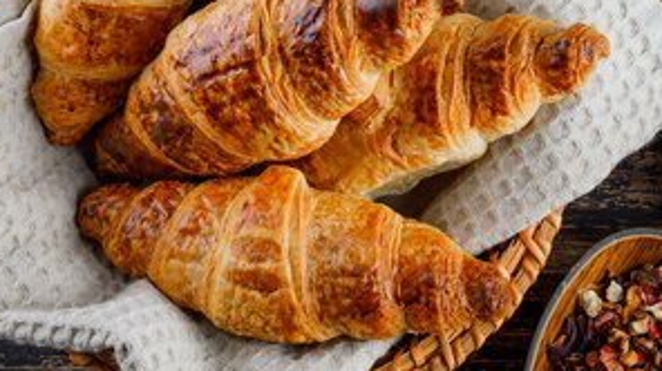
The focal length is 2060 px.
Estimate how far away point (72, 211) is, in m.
0.602
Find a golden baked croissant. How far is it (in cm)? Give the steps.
Location: (294, 260)
Opposite edges: (79, 220), (513, 300)
Apparent size = √((513 − 79)² + (300 − 220)²) = 441 px
Actual size ≈ 12.4 cm
Depth = focal length × actual size ÷ apparent size = 2060 × 12.4 ÷ 441 = 57.9 cm
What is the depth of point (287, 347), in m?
0.596
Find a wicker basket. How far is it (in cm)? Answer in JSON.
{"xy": [412, 349], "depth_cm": 59.9}
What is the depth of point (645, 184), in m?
0.668
